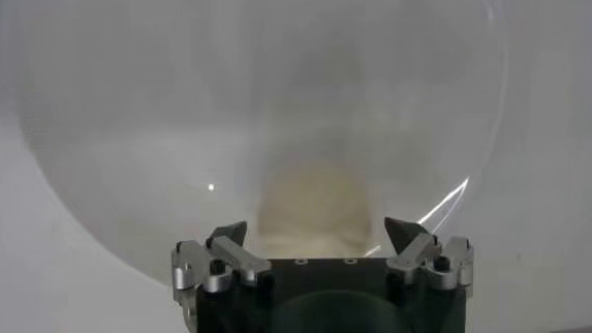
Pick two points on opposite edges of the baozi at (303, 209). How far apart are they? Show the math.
True span: about 8.3 cm
Opposite edges: (259, 211), (370, 208)
Span in pixels = sqrt((370 - 259)^2 + (211 - 208)^2) = 111 px
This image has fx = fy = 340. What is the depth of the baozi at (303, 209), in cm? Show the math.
Distance = focal length * true span / span in pixels = 340 * 8.3 / 111 = 25.4 cm
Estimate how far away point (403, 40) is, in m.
0.24
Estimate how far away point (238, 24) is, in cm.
22.2
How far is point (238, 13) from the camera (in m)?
0.22
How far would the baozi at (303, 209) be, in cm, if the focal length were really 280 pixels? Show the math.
Distance = focal length * true span / span in pixels = 280 * 8.3 / 111 = 20.9 cm
